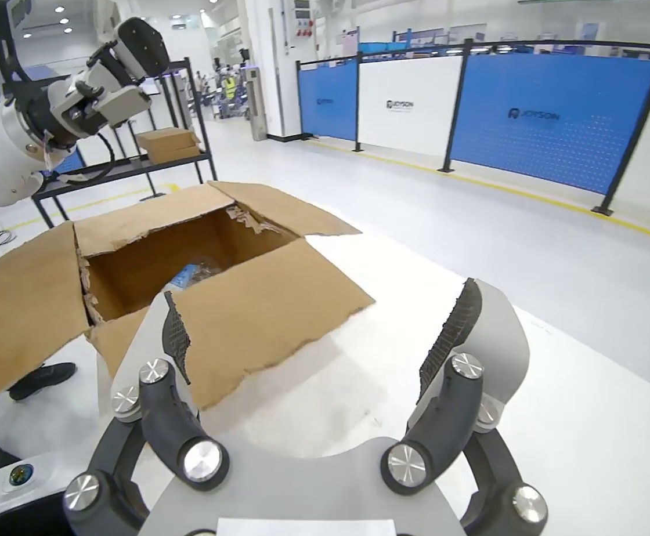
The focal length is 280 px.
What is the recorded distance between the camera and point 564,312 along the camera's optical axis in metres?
1.282

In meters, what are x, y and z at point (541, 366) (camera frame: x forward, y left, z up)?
(0.366, -0.288, -0.133)

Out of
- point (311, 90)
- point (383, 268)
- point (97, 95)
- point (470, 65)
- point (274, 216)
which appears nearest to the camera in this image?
point (97, 95)

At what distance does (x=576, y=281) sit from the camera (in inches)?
57.37

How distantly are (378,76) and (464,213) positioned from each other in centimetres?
205.6

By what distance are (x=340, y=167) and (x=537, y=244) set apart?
2074 millimetres

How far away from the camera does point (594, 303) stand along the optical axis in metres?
1.323

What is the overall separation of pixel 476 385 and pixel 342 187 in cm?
271.4

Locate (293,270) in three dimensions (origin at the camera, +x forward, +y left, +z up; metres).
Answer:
(0.292, 0.039, -0.005)

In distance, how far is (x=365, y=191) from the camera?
2574 mm

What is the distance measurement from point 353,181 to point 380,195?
1.440ft

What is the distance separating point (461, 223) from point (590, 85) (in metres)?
1.328

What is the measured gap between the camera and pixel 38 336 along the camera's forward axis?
22.7 centimetres

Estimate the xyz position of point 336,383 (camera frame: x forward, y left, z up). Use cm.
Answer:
(35.8, -0.9, -15.3)

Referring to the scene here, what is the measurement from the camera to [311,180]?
9.366ft

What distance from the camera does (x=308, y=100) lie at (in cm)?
402.8

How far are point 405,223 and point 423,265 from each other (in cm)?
157.3

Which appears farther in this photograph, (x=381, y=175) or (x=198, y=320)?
(x=381, y=175)

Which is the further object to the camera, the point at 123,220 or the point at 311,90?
the point at 311,90

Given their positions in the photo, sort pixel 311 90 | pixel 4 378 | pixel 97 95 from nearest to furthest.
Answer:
1. pixel 4 378
2. pixel 97 95
3. pixel 311 90

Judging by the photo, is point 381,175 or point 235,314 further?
point 381,175

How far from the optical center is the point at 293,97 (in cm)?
404.7

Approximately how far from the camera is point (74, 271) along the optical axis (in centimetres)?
29.8
